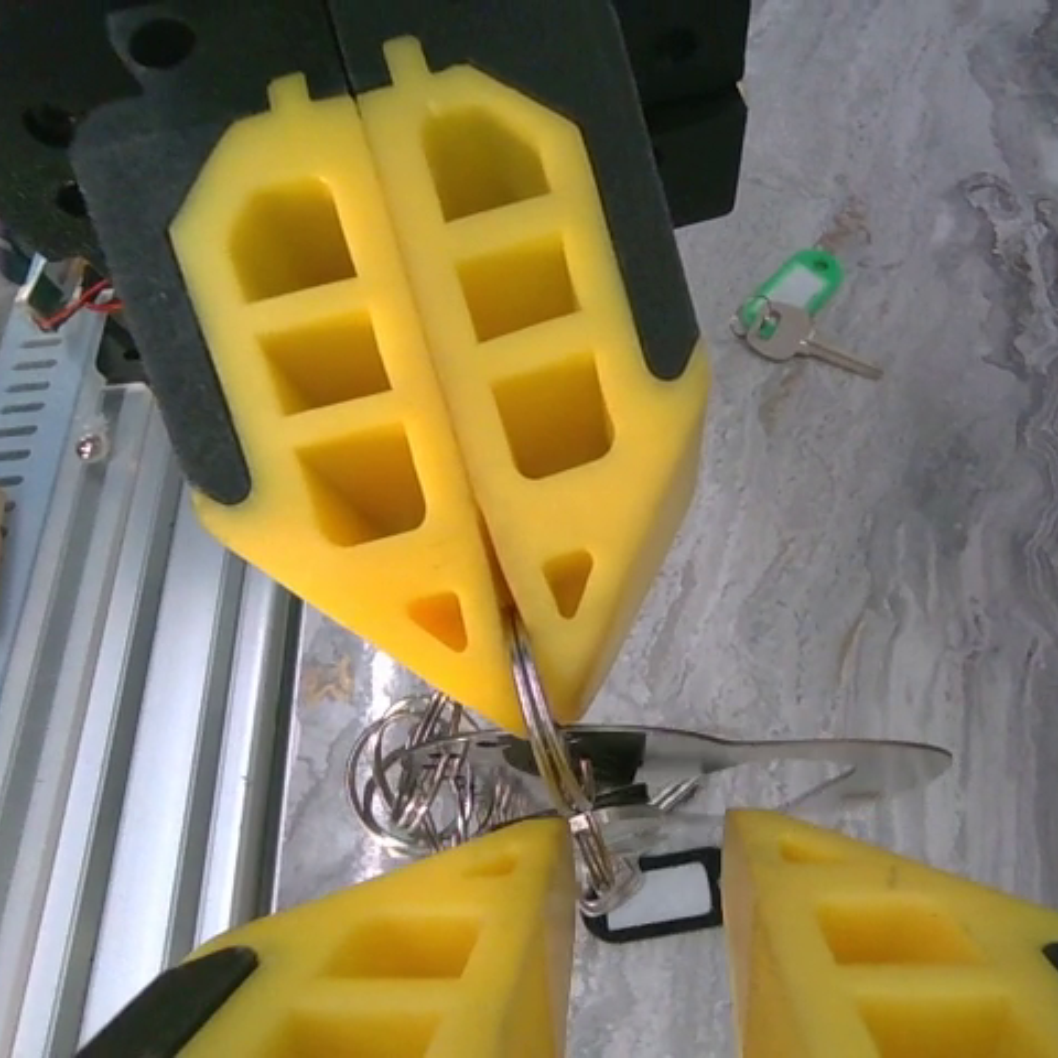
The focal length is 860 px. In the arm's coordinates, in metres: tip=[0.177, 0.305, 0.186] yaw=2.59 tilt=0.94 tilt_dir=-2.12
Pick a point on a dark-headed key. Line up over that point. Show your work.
Dark-headed key: at (646, 891)
Going straight down, the gripper lands at: (659, 939)
Offset right in the picture ≈ -0.003 m
Offset up in the picture ≈ 0.012 m
Picture right, in the arm's axes = (cos(yaw), sin(yaw)) = (cos(2.59), sin(2.59)) = (-0.852, 0.524)
Picture up, in the arm's axes = (-sin(yaw), cos(yaw)) = (-0.524, -0.852)
Move = offset right × picture right + offset up × picture up = -0.003 × (-0.852, 0.524) + 0.012 × (-0.524, -0.852) = (-0.004, -0.012) m
Goal = tip + move = (0.177, 0.305) + (-0.004, -0.012) = (0.173, 0.293) m
Length of the move = √((-0.004)² + (-0.012)²) = 0.013 m
Already lined up (within 0.02 m)? 0.013 < 0.02, so yes
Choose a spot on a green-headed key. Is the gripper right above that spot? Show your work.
Green-headed key: at (790, 294)
Going straight down, the gripper lands at: (659, 939)
Offset right in the picture ≈ 0.059 m
Offset up in the picture ≈ 0.231 m
Picture right, in the arm's axes = (cos(yaw), sin(yaw)) = (cos(2.59), sin(2.59)) = (-0.852, 0.524)
Picture up, in the arm's axes = (-sin(yaw), cos(yaw)) = (-0.524, -0.852)
Move = offset right × picture right + offset up × picture up = 0.059 × (-0.852, 0.524) + 0.231 × (-0.524, -0.852) = (-0.171, -0.166) m
Goal = tip + move = (0.177, 0.305) + (-0.171, -0.166) = (0.006, 0.139) m
Length of the move = √((-0.171)² + (-0.166)²) = 0.238 m
Lined up (within 0.02 m)? 0.238 ≥ 0.02, so no
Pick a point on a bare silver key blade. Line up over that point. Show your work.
Bare silver key blade: at (823, 772)
Going straight down, the gripper lands at: (659, 939)
Offset right in the picture ≈ 0.051 m
Offset up in the picture ≈ 0.045 m
Picture right, in the arm's axes = (cos(yaw), sin(yaw)) = (cos(2.59), sin(2.59)) = (-0.852, 0.524)
Picture up, in the arm's axes = (-sin(yaw), cos(yaw)) = (-0.524, -0.852)
Move = offset right × picture right + offset up × picture up = 0.051 × (-0.852, 0.524) + 0.045 × (-0.524, -0.852) = (-0.067, -0.012) m
Goal = tip + move = (0.177, 0.305) + (-0.067, -0.012) = (0.110, 0.293) m
Length of the move = √((-0.067)² + (-0.012)²) = 0.068 m
Already lined up (within 0.02 m)? 0.068 ≥ 0.02, so no
